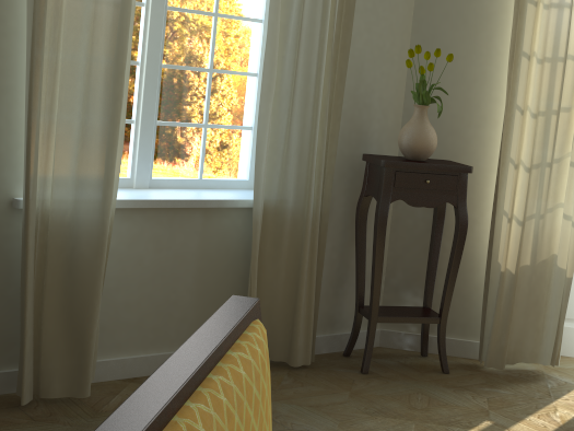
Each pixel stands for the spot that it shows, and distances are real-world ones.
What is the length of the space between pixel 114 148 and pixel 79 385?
3.38 ft

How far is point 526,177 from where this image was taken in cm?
516

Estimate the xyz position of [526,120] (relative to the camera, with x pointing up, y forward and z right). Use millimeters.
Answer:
(512, 5178, 1301)

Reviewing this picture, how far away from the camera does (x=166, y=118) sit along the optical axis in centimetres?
495

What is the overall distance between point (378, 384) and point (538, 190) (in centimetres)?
136

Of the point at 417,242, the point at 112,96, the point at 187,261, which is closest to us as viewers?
the point at 112,96

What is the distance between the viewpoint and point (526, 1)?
512 centimetres

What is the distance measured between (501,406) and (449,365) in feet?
2.07

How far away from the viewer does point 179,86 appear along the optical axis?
497 centimetres

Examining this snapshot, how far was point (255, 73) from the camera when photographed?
5.20 m

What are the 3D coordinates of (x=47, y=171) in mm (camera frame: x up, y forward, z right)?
(192, 4187, -1012)

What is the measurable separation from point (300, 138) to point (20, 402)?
1.77m

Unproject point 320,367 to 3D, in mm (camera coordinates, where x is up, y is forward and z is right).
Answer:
(-789, 5148, 181)

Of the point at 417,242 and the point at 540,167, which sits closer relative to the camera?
the point at 540,167

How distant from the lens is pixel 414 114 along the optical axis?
5.08 m

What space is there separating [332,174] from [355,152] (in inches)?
14.5

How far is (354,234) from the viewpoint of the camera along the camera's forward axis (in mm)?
5396

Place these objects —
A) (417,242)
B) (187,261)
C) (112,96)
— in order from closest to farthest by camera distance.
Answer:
(112,96), (187,261), (417,242)

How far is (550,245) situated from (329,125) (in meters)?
1.43

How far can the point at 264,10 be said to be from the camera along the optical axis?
5160 mm

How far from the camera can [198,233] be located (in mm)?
4812

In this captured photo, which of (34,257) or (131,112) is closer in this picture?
(34,257)

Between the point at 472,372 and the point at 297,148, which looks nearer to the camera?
the point at 297,148
